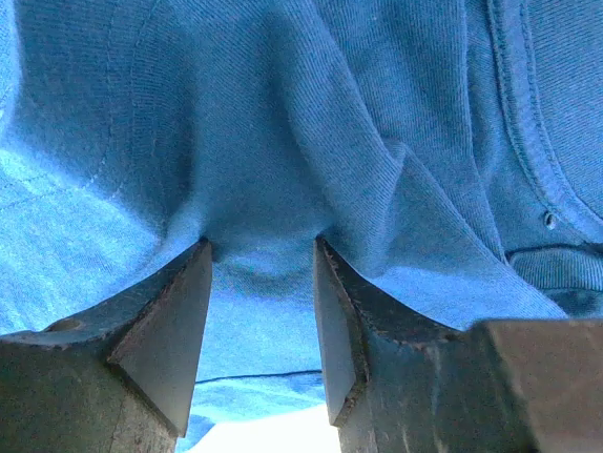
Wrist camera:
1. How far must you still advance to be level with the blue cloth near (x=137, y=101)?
2.1 cm
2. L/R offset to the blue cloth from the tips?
3.7 cm to the left
